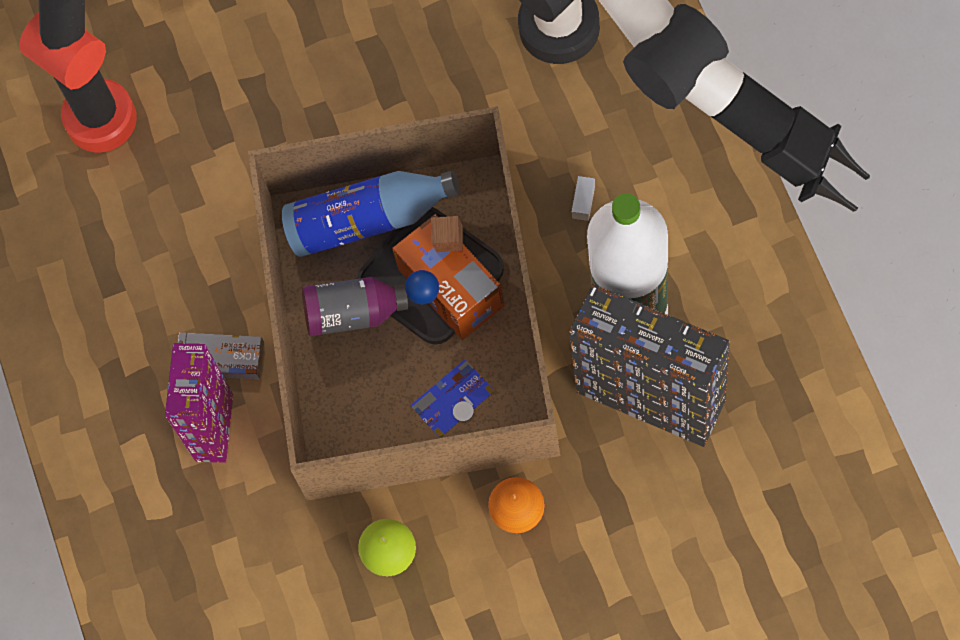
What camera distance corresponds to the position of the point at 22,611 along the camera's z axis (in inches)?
134.57

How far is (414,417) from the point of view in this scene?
2.65 m

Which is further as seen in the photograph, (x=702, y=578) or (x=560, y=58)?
(x=560, y=58)

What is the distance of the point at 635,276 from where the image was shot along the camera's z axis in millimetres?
2459

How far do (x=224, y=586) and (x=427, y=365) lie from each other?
35.2cm

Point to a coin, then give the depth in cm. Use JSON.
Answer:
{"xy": [463, 411], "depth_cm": 264.4}

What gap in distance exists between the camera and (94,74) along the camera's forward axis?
2661mm

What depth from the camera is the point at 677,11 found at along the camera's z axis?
7.871 feet

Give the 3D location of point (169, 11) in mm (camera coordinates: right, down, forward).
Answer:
(-396, -393, 2873)

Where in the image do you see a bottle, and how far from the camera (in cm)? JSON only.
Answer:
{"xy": [630, 251], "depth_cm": 242.7}

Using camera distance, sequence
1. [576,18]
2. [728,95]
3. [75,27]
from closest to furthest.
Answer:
[728,95] → [75,27] → [576,18]

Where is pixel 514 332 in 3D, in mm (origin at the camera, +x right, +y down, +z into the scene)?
(41, 15, 2677)

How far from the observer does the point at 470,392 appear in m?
2.65

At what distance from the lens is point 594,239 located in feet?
8.03

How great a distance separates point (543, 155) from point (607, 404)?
334mm

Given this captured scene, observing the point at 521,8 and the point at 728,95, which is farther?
the point at 521,8

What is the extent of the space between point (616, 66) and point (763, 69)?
900 millimetres

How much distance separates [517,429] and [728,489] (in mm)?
267

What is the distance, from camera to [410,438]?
2640mm
